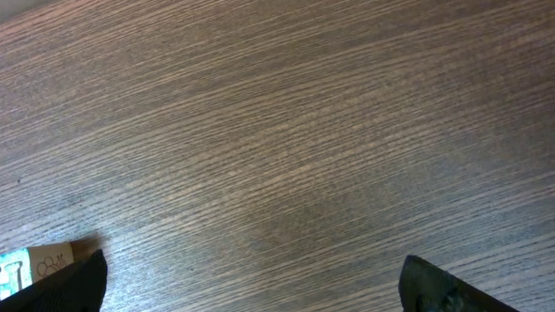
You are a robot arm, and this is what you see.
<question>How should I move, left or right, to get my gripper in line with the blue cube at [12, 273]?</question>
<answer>Going by the photo, left.</answer>
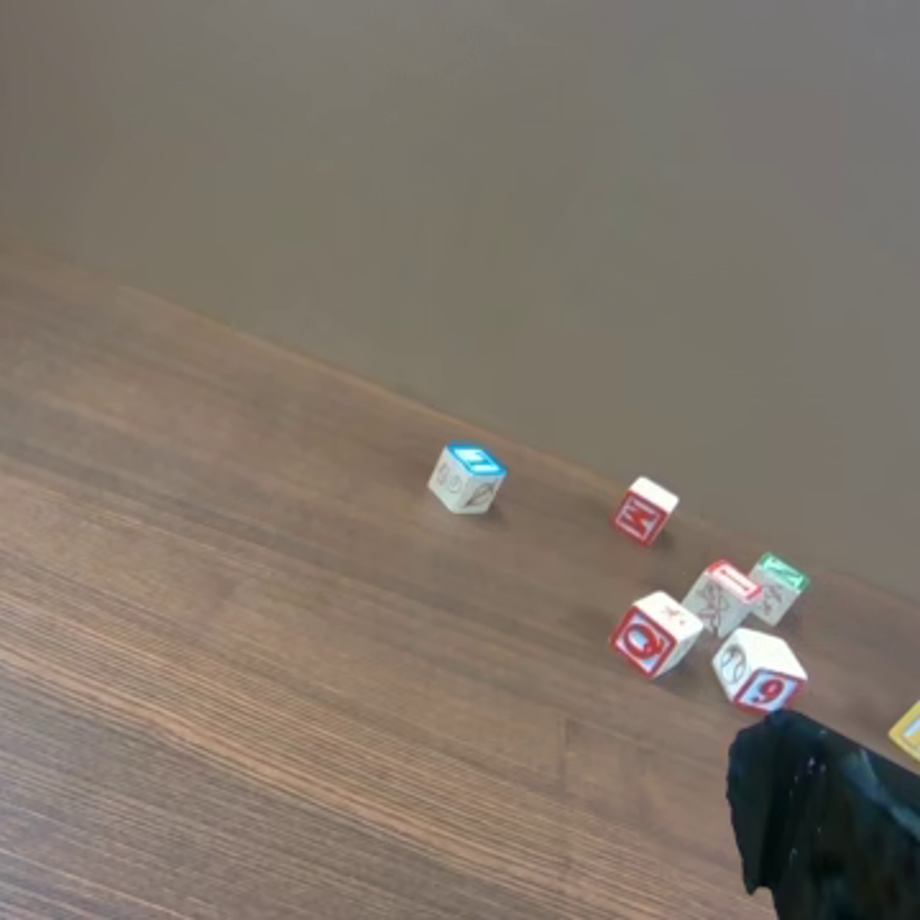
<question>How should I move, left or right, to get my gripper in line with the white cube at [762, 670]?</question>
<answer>Going by the photo, right.</answer>
